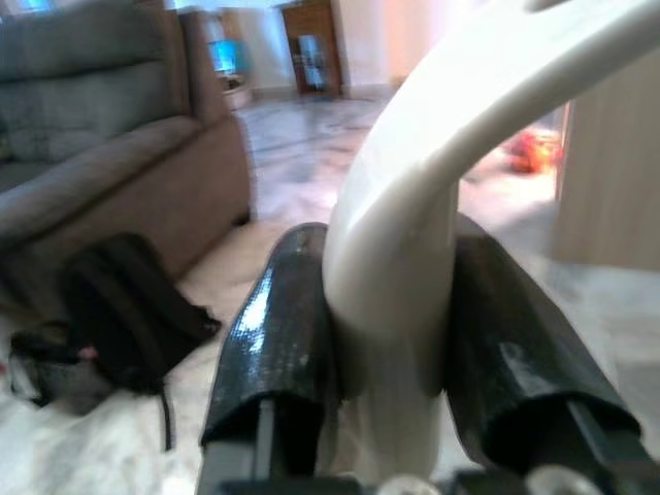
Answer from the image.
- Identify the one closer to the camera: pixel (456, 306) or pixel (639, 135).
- pixel (456, 306)
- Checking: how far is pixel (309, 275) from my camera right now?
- 7.1 cm
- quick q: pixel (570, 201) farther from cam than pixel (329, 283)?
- yep
